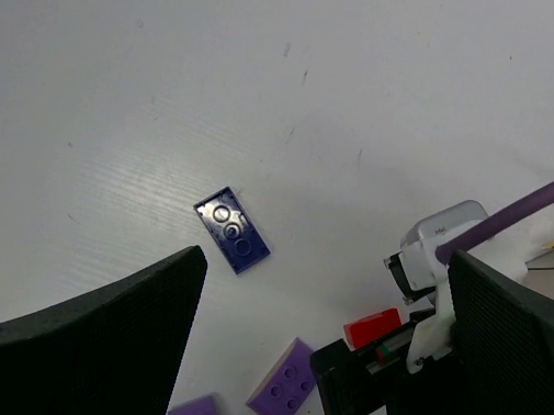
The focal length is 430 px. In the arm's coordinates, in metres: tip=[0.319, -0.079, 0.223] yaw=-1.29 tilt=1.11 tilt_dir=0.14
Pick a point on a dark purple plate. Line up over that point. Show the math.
Dark purple plate: at (232, 230)
Going straight down, the gripper lands at: (264, 279)
Gap right in the picture: about -0.028 m
Gap up in the picture: about 0.038 m
Picture right, in the arm's axes = (cos(yaw), sin(yaw)) = (cos(-1.29), sin(-1.29)) = (0.277, -0.961)
Picture up, in the arm's axes = (-sin(yaw), cos(yaw)) = (0.961, 0.277)
Move = gap right * picture right + gap up * picture up = -0.028 * (0.277, -0.961) + 0.038 * (0.961, 0.277) = (0.029, 0.037) m
New position = tip + move = (0.319, -0.079) + (0.029, 0.037) = (0.348, -0.042) m
Length of the move = sqrt(0.029^2 + 0.037^2) = 0.047 m
Lined up to begin with (within 0.02 m)? 0.047 >= 0.02, so no
